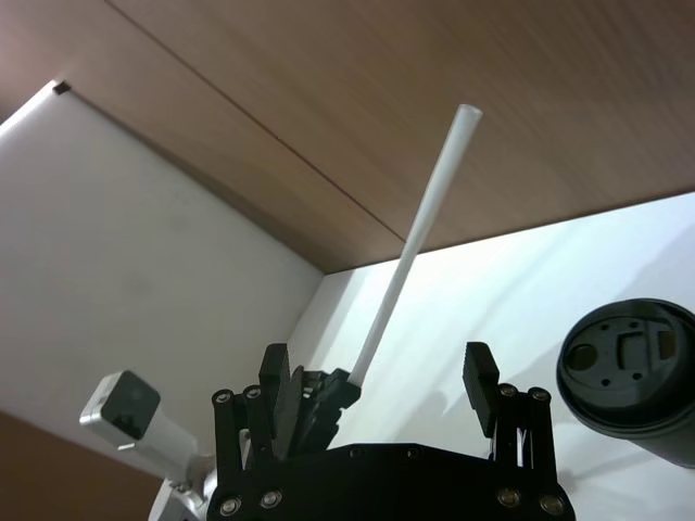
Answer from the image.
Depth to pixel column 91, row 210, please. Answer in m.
It's about 0.827 m away.
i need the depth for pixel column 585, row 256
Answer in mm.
Maybe 456 mm.
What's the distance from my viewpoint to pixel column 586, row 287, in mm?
433 mm from the camera.
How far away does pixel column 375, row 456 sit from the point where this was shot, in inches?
It's roughly 4.7 in from the lens.
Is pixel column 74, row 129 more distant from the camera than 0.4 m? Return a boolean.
True
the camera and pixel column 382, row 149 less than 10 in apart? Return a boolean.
False
